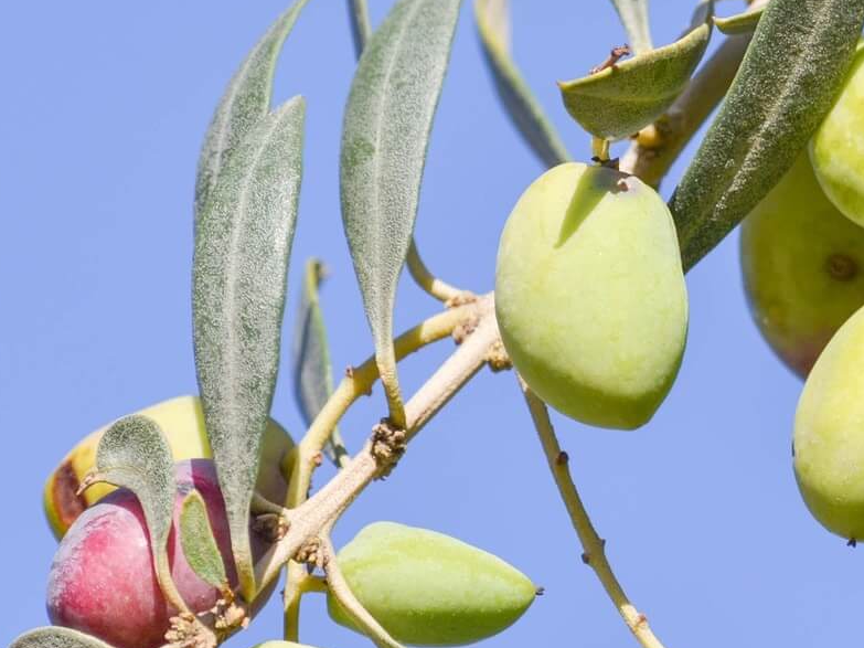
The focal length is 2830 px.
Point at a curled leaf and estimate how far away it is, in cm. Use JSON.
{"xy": [791, 61], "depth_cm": 23.1}
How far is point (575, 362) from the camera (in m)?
0.220
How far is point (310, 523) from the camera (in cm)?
24.1
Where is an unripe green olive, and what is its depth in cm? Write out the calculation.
Pixel: (593, 294)
Endpoints: (573, 165), (614, 429)
Size in pixels = sqrt((614 - 573)^2 + (429 - 165)^2) = 267 px
Physical size: about 2.1 cm
Depth = focal length * physical size / size in pixels = 2830 * 2.1 / 267 = 22.3 cm
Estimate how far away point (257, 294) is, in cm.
24.7
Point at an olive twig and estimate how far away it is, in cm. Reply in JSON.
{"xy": [586, 527], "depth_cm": 24.7}
